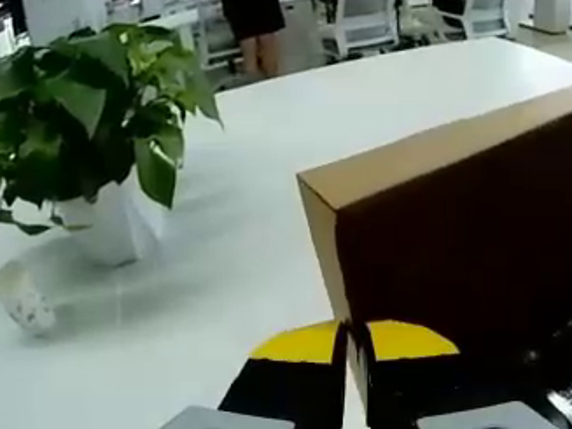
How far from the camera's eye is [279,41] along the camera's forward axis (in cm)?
274.6

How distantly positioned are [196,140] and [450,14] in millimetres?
2576

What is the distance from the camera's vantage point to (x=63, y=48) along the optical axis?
0.28 metres

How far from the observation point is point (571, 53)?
9.406ft

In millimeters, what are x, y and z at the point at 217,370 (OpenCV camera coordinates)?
(-71, 153, 338)

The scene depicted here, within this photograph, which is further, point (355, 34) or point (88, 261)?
point (355, 34)

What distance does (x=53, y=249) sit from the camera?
53.4cm

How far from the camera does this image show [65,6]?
3.79 metres

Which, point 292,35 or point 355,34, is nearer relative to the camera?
point 355,34

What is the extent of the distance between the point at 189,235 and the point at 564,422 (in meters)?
0.47

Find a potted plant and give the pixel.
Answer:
(81, 133)

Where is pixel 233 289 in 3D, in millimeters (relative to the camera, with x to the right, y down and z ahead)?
(-62, 87, 418)

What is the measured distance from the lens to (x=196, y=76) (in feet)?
1.56

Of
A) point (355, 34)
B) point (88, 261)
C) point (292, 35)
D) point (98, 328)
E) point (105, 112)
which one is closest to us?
point (105, 112)

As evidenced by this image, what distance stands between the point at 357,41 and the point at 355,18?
0.17 m

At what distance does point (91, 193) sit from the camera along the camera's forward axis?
37.6 centimetres

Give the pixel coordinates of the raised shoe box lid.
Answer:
(518,209)

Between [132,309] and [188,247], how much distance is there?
4.59 inches

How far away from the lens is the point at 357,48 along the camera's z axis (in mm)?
2422
